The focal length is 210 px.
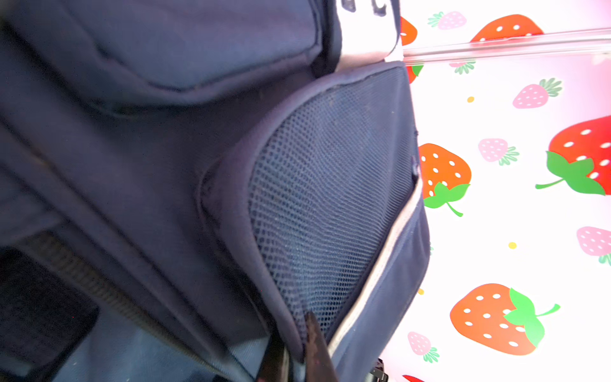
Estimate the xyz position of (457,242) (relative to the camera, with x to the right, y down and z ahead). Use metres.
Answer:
(0.472, 0.114, 0.625)

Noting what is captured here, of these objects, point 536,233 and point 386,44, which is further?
point 536,233

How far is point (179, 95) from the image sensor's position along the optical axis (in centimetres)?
5.6

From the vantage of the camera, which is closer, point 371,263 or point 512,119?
point 371,263

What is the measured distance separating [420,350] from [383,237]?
75.1cm

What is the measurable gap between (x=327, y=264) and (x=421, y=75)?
2.709ft

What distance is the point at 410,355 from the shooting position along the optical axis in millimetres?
680

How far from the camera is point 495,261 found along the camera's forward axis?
58.0cm

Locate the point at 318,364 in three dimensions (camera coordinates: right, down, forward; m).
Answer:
(0.007, 0.047, 0.065)

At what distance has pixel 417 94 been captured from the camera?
2.294ft

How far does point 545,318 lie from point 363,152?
0.78 metres

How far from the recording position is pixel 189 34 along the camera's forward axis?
2.06 inches

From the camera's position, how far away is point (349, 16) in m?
0.10

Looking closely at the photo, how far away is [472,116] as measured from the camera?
24.49 inches

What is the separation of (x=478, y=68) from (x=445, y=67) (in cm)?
8.3

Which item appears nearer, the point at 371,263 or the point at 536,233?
the point at 371,263

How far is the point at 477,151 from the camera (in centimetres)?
61.1
